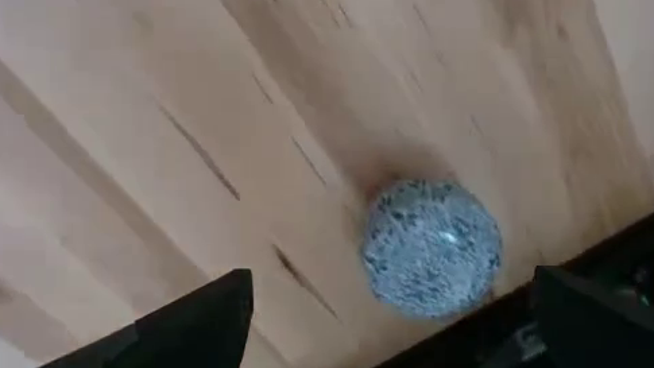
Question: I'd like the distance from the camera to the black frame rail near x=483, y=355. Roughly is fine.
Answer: 9 inches

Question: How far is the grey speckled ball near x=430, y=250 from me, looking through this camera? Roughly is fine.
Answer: 7 inches

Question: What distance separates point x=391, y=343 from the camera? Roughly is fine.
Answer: 10 inches

